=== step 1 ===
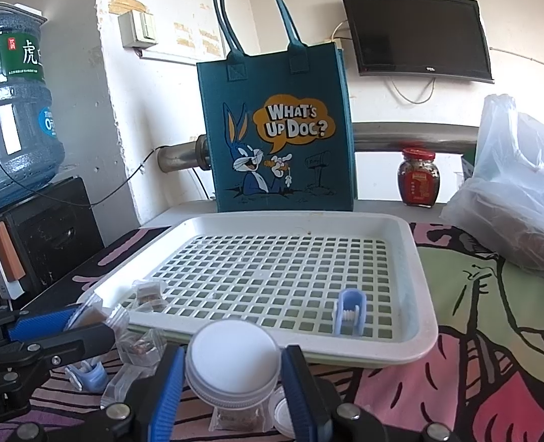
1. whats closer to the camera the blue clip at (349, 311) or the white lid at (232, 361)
The white lid.
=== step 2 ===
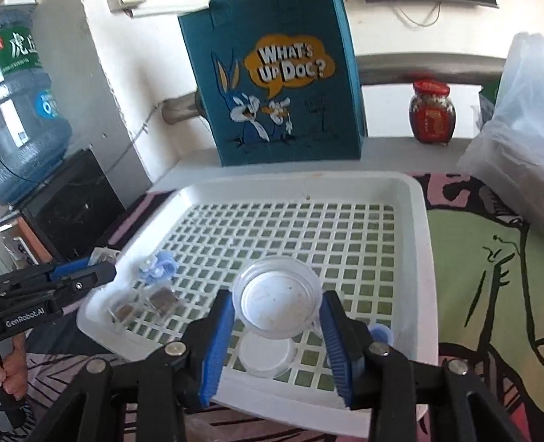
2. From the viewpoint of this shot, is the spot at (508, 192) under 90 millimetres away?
No.
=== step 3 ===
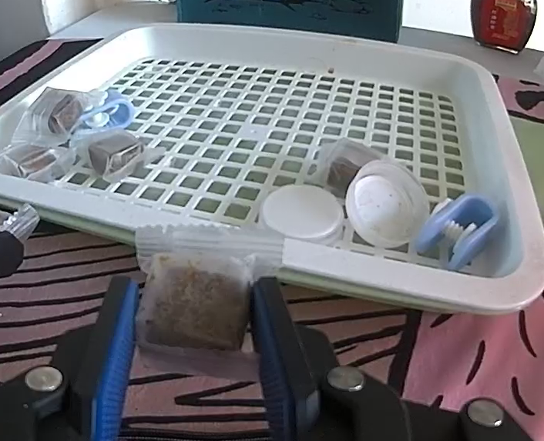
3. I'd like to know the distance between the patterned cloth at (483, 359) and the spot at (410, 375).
34 millimetres.
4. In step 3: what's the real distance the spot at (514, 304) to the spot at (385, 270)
52 millimetres.
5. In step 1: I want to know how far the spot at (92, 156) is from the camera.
581 millimetres.
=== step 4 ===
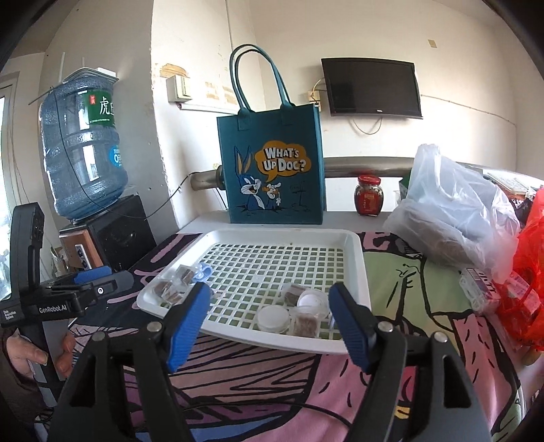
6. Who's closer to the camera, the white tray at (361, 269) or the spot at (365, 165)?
The white tray at (361, 269).
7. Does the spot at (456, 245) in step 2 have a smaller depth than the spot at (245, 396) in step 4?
No.
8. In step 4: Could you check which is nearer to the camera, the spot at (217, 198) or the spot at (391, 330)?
The spot at (391, 330).
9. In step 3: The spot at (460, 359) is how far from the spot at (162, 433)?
120 millimetres.
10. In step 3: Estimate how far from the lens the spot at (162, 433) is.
155 millimetres.
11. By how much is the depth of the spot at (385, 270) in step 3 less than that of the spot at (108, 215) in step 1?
450 millimetres.
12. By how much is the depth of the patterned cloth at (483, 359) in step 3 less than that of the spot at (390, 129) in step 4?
1098 millimetres.
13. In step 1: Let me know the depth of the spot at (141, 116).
622 millimetres.
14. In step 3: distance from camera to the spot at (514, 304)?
158 millimetres.
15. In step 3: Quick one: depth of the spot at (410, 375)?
176 millimetres.
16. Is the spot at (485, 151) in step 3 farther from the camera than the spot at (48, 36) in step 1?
No.
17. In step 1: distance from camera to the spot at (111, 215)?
618 millimetres.
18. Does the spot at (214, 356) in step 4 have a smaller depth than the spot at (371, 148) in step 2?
Yes.
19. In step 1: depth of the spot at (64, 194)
509 millimetres.
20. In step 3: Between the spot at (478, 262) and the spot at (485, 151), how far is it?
84 millimetres.
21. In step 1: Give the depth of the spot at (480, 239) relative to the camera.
355 millimetres.
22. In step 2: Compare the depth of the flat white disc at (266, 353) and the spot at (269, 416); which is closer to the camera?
The spot at (269, 416).
